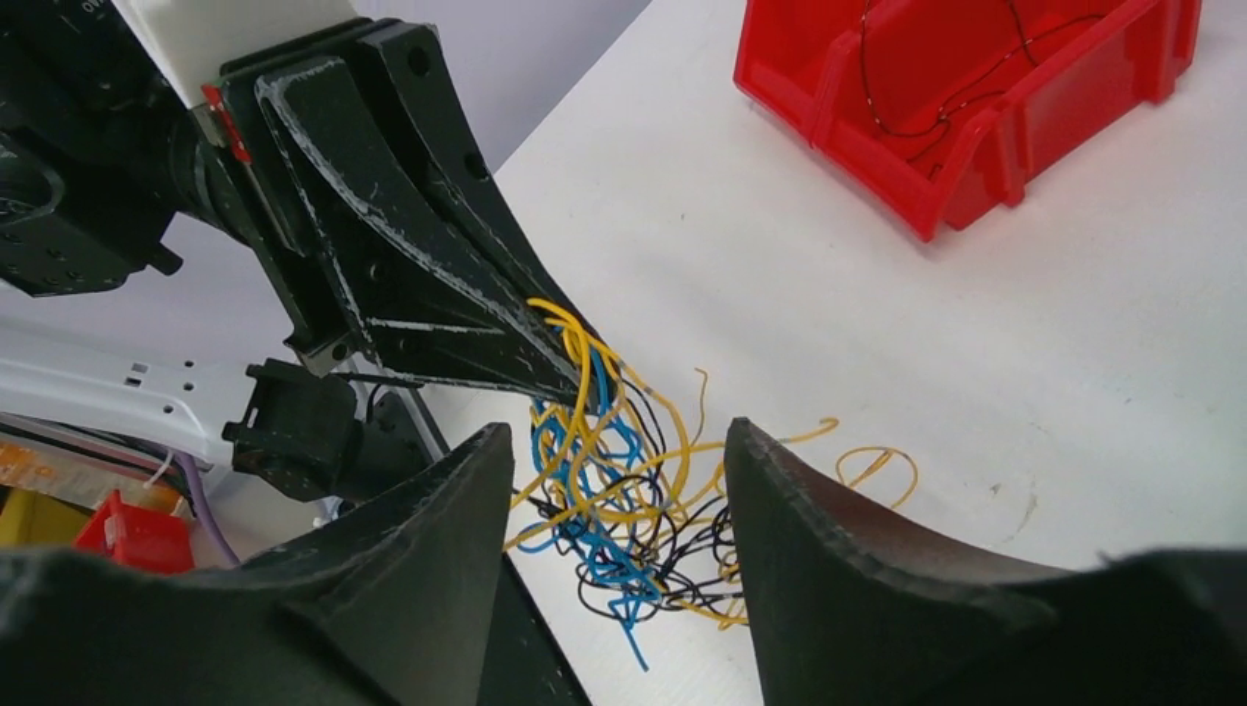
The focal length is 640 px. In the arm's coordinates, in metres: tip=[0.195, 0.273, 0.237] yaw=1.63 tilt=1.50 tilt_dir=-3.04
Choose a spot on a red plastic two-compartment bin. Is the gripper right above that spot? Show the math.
Red plastic two-compartment bin: pixel (941, 94)
Where the gripper would land: (870, 619)
Gap right in the picture ≈ 0.120 m
Gap up in the picture ≈ 0.312 m
Picture right, in the arm's axes = (cos(yaw), sin(yaw)) = (cos(1.63), sin(1.63)) = (-0.059, 0.998)
Picture up, in the arm's axes = (-sin(yaw), cos(yaw)) = (-0.998, -0.059)
Move = gap right * picture right + gap up * picture up = 0.120 * (-0.059, 0.998) + 0.312 * (-0.998, -0.059) = (-0.318, 0.101) m
Target = tip + move = (0.195, 0.273) + (-0.318, 0.101) = (-0.123, 0.374) m
Length of the move = sqrt((-0.318)^2 + 0.101^2) = 0.334 m
Lined up (within 0.02 m)? 0.334 >= 0.02, so no
